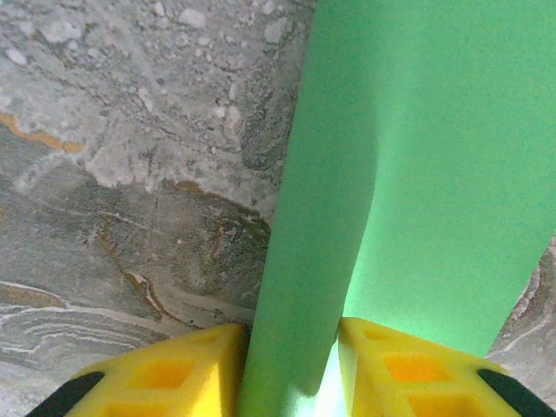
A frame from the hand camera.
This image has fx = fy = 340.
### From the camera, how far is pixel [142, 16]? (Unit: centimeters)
Its depth is about 6.1 cm.

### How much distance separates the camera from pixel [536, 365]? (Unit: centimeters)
It's roughly 12.5 cm from the lens.

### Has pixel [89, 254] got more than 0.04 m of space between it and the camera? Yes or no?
yes

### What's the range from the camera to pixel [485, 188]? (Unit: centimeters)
The camera is 8.9 cm from pixel [485, 188].

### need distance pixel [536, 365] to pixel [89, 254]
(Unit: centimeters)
Approximately 15.3 cm.

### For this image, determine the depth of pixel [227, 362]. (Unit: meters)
It's about 0.075 m away.

